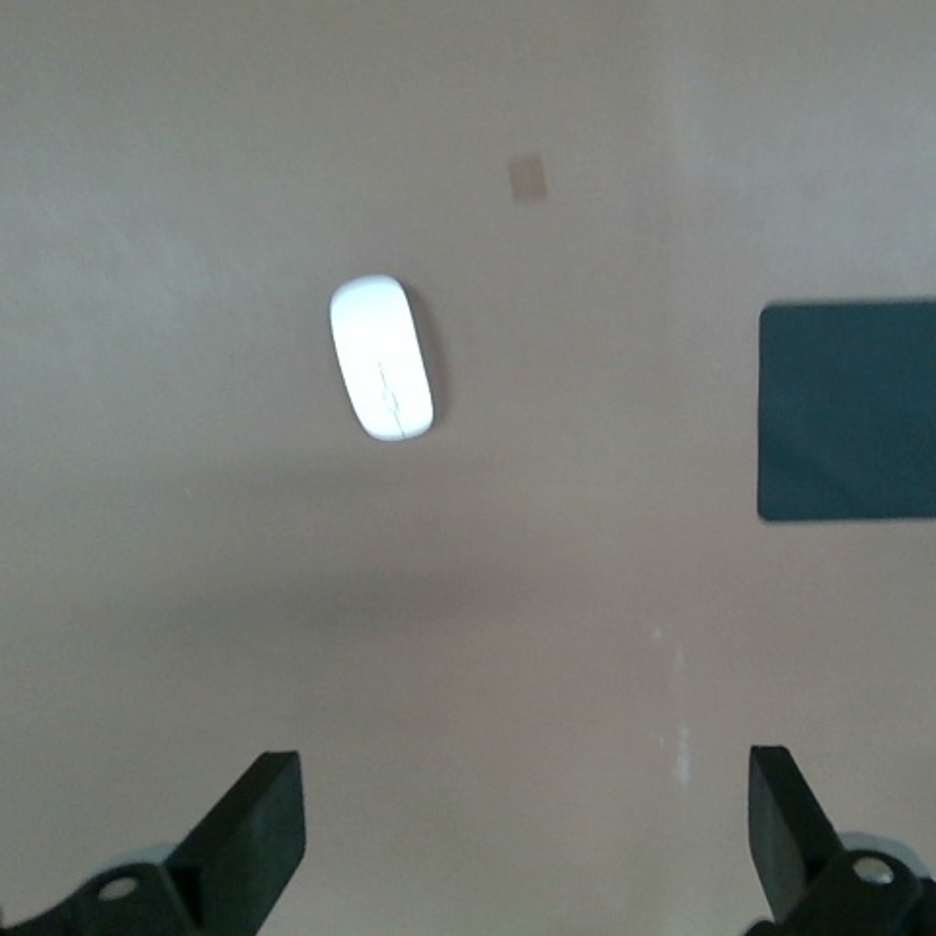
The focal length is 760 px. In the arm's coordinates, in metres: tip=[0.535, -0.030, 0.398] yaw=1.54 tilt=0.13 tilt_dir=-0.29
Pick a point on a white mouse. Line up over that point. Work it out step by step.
White mouse: pixel (369, 311)
Spot straight below the gripper: (582, 442)
Offset right in the picture ≈ -0.148 m
Offset up in the picture ≈ 0.098 m
Picture right, in the arm's axes = (cos(yaw), sin(yaw)) = (cos(1.54), sin(1.54)) = (0.031, 1.000)
Picture up, in the arm's axes = (-sin(yaw), cos(yaw)) = (-1.000, 0.031)
Move = offset right × picture right + offset up × picture up = -0.148 × (0.031, 1.000) + 0.098 × (-1.000, 0.031) = (-0.103, -0.145) m
New position = tip + move = (0.535, -0.030) + (-0.103, -0.145) = (0.432, -0.175) m
Distance to move = √((-0.103)² + (-0.145)²) = 0.178 m
Lined up already (within 0.02 m)? 0.178 ≥ 0.02, so no
